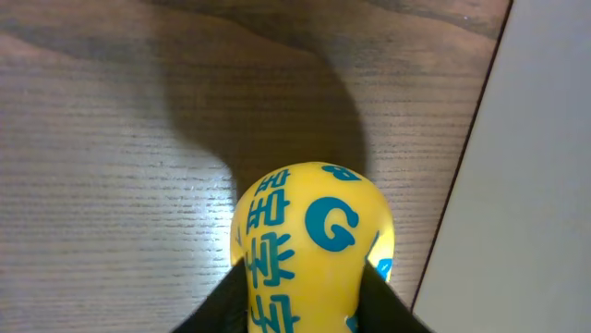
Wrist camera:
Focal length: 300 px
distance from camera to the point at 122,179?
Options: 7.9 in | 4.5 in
4.5 in
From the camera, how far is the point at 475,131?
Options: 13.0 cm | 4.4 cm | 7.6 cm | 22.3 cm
13.0 cm
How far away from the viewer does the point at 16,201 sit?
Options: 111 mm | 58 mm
111 mm
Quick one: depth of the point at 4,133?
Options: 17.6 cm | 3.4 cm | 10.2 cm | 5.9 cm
10.2 cm
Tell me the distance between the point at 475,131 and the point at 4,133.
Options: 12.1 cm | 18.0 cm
18.0 cm
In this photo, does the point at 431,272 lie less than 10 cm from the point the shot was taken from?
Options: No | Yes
No
